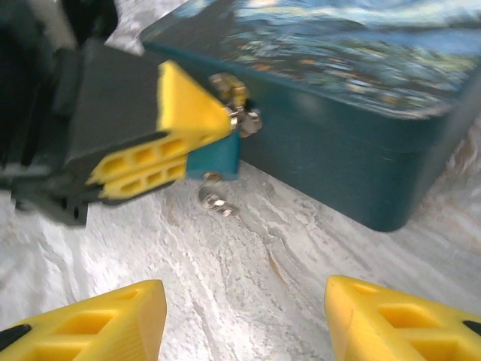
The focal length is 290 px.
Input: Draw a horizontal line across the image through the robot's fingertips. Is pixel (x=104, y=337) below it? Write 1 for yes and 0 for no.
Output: 1
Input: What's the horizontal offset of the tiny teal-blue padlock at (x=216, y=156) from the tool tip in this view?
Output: 1.3 cm to the left
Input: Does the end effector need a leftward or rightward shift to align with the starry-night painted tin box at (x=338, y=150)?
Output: right
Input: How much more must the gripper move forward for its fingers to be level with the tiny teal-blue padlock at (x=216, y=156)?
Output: about 5.5 cm
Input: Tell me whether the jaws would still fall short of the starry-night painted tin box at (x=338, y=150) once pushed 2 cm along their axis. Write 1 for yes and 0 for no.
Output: 1
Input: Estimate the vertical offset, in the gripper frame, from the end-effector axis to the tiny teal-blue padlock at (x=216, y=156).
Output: 2.5 cm up
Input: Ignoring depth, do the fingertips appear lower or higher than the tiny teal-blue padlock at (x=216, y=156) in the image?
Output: lower
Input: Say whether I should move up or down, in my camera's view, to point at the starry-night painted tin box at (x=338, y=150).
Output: up
